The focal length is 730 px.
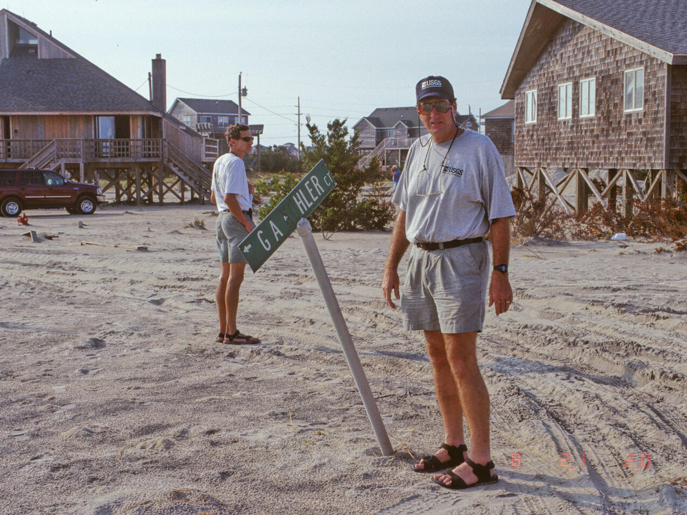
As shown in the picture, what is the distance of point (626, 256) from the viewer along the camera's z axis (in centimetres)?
1255

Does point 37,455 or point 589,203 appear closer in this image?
point 37,455

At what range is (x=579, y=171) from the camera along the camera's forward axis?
21.5 m

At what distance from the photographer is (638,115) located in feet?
58.6

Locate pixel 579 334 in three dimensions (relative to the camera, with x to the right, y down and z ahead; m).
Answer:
(2.30, 0.75, 7.12)

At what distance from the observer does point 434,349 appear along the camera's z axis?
3.97 meters

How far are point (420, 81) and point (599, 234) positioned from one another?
1329 cm

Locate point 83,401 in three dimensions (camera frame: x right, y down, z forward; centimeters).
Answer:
(-184, 102, 515)

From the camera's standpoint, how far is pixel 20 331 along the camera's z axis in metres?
7.54

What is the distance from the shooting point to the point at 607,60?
19367 millimetres

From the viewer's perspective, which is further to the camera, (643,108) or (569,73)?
(569,73)

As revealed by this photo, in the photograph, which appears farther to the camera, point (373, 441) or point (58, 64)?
point (58, 64)

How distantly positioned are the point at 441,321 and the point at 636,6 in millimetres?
19375

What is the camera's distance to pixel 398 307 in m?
8.87

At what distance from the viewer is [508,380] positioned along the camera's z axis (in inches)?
228

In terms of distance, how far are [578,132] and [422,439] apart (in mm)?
18199

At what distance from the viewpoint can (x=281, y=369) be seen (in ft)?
20.2

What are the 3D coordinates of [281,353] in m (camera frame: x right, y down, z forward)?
(-0.56, 0.87, 6.66)

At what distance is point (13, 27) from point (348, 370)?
3863 centimetres

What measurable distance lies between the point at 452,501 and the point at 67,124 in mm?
34625

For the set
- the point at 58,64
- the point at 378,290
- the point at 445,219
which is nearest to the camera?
the point at 445,219

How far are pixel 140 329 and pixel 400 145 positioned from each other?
6892cm

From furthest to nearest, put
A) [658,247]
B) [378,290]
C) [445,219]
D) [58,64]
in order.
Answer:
[58,64] → [658,247] → [378,290] → [445,219]
